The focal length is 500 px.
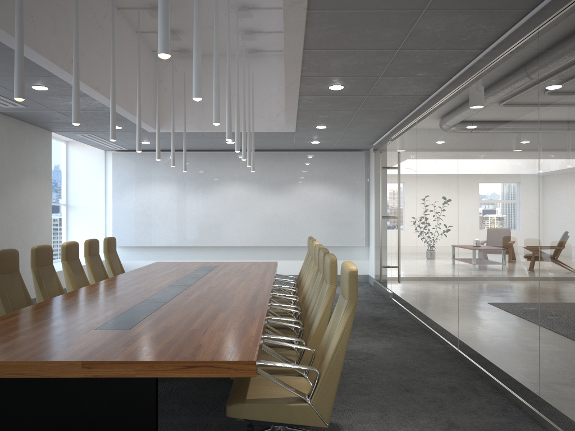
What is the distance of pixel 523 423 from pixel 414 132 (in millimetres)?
5196

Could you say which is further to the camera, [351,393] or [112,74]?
[112,74]

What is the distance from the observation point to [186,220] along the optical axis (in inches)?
512

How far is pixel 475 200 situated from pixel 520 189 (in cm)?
109

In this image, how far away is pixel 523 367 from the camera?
4.50 metres

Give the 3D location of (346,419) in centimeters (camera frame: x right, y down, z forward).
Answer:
(51, 176, 430)

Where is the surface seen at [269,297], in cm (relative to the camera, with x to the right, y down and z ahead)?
(-19, 87, 530)

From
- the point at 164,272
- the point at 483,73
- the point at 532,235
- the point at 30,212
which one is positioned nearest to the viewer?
the point at 532,235

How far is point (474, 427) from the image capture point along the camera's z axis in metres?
4.13

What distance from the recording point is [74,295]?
5.43 m

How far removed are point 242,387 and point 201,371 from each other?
2.98 ft

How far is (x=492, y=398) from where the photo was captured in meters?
4.80

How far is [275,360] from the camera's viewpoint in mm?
4557

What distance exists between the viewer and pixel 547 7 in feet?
13.2

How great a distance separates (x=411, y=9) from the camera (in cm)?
420

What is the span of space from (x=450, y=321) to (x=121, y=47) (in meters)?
6.43

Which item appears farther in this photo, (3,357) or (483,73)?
(483,73)

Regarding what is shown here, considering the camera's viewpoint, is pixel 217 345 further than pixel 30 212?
No

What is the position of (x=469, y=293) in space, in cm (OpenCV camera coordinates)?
(213, 91, 585)

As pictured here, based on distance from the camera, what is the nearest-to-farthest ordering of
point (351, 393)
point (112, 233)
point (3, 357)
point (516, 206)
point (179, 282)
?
point (3, 357), point (516, 206), point (351, 393), point (179, 282), point (112, 233)

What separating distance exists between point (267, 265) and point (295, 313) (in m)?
2.41

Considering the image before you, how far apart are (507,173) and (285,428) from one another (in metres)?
3.13

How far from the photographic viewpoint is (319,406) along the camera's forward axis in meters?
3.48
